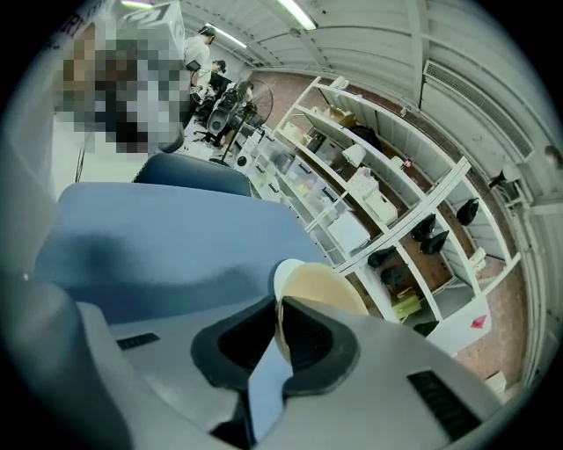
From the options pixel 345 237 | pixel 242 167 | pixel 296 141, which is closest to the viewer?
pixel 345 237

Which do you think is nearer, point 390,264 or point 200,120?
point 390,264

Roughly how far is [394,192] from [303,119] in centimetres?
195.1

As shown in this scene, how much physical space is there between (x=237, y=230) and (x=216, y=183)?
6.38 inches

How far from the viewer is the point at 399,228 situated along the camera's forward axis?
0.855 meters

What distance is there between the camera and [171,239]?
164 mm

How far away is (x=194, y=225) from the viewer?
0.204 meters

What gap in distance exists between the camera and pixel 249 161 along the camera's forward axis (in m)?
1.921

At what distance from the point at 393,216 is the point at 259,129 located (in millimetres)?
2421

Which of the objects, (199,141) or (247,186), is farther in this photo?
(199,141)

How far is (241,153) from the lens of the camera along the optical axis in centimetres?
230.9

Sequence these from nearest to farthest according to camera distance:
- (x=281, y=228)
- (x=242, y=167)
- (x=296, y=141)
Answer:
(x=281, y=228)
(x=296, y=141)
(x=242, y=167)

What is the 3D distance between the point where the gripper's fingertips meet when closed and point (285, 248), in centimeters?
21.5

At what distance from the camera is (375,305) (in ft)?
4.411

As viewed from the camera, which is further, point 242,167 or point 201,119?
point 201,119

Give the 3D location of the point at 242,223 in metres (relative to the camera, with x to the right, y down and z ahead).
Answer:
(-0.087, -0.014, 0.283)

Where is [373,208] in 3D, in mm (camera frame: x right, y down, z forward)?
(741, -172, 946)

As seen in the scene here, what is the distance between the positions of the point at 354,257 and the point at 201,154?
2318 mm

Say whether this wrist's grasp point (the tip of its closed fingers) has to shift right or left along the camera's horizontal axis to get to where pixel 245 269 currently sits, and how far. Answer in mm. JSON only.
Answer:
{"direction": "left", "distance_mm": 55}

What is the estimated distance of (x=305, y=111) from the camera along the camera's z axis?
4.304 ft

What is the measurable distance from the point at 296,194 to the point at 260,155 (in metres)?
0.927

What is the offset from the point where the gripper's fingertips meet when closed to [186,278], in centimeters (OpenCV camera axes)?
(-11.9, 1.1, 4.1)

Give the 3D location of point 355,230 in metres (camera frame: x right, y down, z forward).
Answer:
(0.616, 0.007, 1.026)

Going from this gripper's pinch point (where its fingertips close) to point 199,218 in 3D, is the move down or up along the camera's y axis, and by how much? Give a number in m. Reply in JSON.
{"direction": "up", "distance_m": 0.074}

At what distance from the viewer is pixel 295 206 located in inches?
57.92

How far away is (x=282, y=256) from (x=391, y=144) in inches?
77.87

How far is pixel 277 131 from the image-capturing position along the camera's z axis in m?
1.614
